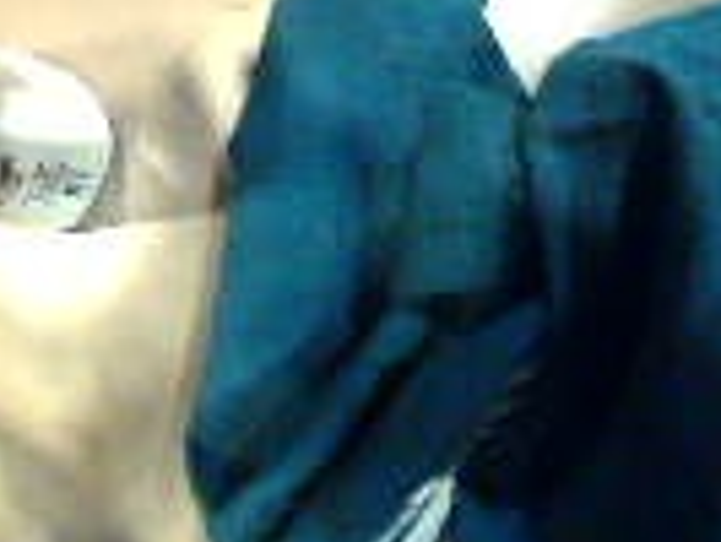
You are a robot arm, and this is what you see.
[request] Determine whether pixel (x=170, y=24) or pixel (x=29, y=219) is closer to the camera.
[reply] pixel (x=29, y=219)
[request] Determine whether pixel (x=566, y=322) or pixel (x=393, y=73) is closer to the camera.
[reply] pixel (x=566, y=322)
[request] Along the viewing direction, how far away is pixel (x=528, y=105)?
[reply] 10.1 cm
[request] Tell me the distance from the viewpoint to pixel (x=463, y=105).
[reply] 10.3 cm
